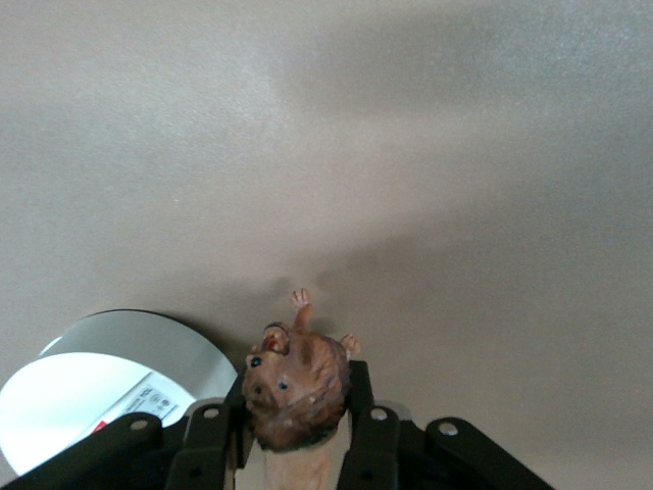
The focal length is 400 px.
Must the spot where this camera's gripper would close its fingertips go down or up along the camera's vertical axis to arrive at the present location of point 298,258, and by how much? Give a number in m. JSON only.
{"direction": "up", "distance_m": 0.058}

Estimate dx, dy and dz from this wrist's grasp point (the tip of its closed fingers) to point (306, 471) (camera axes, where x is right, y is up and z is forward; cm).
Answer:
(0.3, -1.2, -3.3)

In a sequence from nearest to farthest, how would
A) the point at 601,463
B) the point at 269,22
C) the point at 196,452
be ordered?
the point at 196,452 < the point at 269,22 < the point at 601,463

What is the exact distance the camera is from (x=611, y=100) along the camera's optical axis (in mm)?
154

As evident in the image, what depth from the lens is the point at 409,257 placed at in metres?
0.184

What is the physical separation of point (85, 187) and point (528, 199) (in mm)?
199

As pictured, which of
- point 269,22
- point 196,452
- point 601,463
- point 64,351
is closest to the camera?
point 196,452

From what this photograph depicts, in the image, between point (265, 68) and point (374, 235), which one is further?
point (374, 235)

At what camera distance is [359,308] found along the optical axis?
7.67 inches

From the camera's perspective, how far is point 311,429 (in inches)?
4.56

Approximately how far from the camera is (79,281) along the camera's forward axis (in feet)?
0.653

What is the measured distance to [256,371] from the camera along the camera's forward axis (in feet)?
0.384

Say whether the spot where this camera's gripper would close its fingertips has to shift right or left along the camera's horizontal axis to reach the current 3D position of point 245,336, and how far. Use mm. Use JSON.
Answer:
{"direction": "left", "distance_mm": 33}

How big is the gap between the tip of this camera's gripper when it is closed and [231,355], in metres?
0.063

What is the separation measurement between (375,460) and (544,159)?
0.454ft

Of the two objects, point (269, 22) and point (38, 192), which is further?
point (38, 192)

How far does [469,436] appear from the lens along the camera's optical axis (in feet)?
0.347

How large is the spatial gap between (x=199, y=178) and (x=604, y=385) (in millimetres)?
227

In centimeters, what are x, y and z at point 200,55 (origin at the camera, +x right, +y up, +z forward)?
(-5.2, 7.8, 15.8)

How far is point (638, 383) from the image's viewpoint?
0.201 metres

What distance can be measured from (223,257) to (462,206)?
113 millimetres

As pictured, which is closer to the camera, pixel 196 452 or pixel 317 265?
pixel 196 452

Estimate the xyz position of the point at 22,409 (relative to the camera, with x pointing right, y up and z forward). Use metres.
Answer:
(-0.142, -0.075, 0.182)

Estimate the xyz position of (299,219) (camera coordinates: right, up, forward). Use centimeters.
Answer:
(-1.4, 1.3, 18.0)

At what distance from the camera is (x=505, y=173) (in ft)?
0.548
